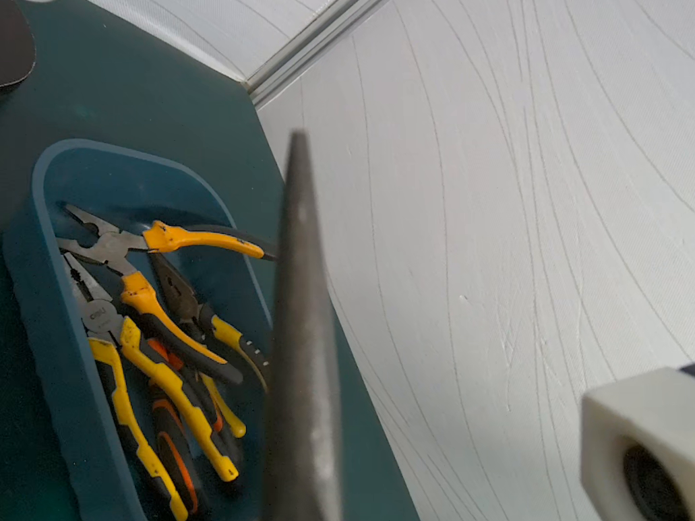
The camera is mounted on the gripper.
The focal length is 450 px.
Point column 672, row 500 sits 3.7 inches from the camera.
In camera coordinates, point column 507, row 94 has a depth of 22.9 inches.
Point column 130, row 259 appears at a camera distance of 13.4 inches.
How much farther point column 249, row 338 is than the blue storage box at column 52, row 360 from the camera: 4.9 inches.
The picture puts point column 385, row 371 at a depth of 25.0 inches.
